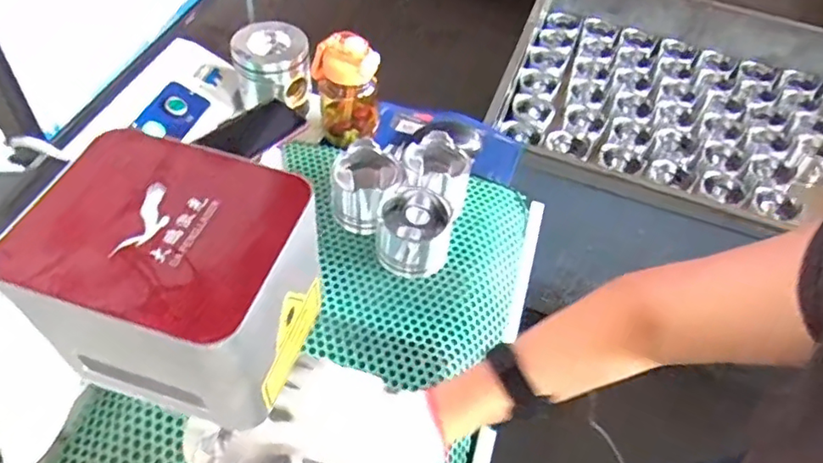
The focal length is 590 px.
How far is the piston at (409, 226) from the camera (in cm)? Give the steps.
Edges: (412, 186), (412, 278)
Actual size ≈ 11.9 cm
Size in the image = 278 − 186 = 92 px
Distance = focal length × actual size / size in the image = 590 × 11.9 / 92 = 76.3 cm
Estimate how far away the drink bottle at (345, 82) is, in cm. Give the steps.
Edges: (347, 30), (343, 148)
Actual size ≈ 17.6 cm
Size in the image = √((347 − 343)² + (148 − 30)²) = 118 px
Distance = focal length × actual size / size in the image = 590 × 17.6 / 118 = 88.0 cm
